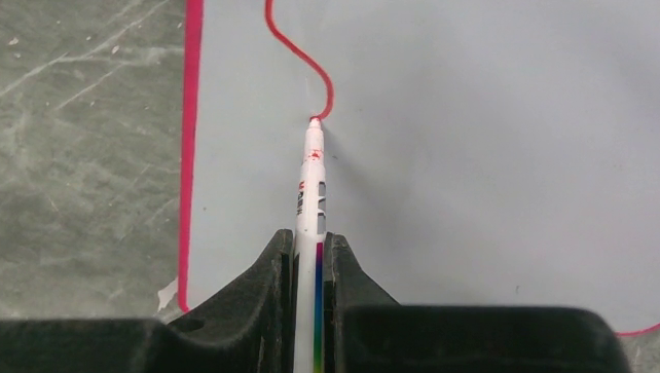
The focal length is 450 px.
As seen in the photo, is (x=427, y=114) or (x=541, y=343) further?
(x=427, y=114)

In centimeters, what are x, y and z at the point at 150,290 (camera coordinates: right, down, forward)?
(-13.4, 7.7, 33.2)

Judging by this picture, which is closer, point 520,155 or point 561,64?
point 561,64

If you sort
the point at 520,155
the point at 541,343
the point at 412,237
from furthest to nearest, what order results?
1. the point at 412,237
2. the point at 520,155
3. the point at 541,343

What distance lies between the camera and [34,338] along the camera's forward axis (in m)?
0.034

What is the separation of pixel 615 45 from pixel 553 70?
2.5 cm

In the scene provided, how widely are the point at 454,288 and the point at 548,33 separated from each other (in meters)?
0.196

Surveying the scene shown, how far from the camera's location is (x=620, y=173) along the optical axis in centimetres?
24.0

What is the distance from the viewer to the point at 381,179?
0.756 ft

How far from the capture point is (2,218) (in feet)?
1.016

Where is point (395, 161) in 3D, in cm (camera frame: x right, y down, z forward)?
(3.2, -1.2, 22.2)

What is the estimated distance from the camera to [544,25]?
17.2 cm

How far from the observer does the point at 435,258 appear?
28.7cm

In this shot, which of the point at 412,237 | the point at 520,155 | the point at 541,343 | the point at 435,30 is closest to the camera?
the point at 541,343

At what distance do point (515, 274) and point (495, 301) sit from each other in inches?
1.51

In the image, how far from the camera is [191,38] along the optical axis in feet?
0.544

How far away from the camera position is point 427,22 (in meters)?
0.168

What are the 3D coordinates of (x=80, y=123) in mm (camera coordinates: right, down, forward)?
(-185, -46, 329)

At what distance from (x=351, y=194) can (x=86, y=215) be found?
0.684 feet

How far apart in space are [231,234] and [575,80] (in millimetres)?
189

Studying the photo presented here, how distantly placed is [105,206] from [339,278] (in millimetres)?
282

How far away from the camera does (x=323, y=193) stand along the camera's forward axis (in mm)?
156

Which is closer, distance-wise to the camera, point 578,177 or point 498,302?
point 578,177
